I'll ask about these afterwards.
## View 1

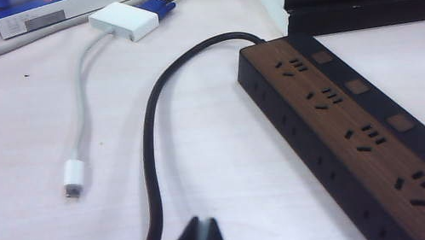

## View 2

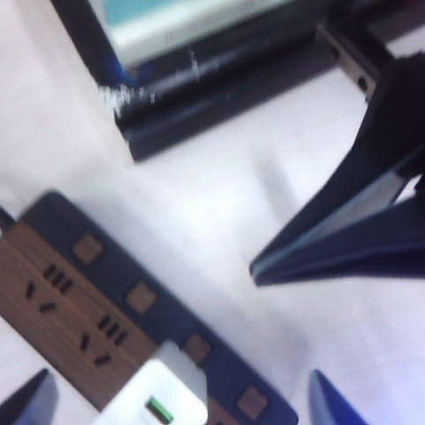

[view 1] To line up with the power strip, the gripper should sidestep right.
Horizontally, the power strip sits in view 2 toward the left.
